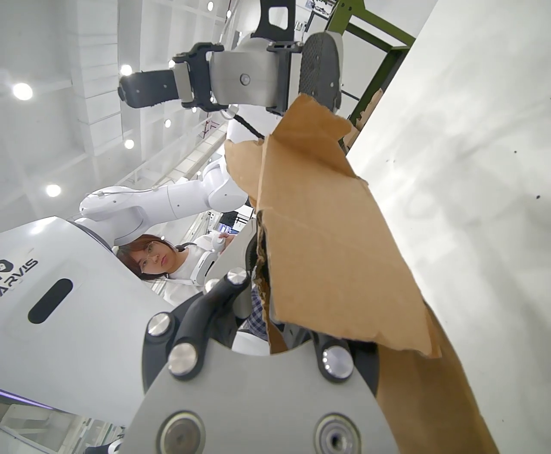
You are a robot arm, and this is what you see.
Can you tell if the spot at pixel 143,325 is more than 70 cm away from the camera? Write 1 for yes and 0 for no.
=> 0
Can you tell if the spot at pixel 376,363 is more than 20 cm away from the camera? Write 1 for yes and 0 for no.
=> 0
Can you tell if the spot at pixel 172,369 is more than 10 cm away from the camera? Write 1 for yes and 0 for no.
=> 0
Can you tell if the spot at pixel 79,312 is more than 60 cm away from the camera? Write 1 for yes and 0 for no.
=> 0
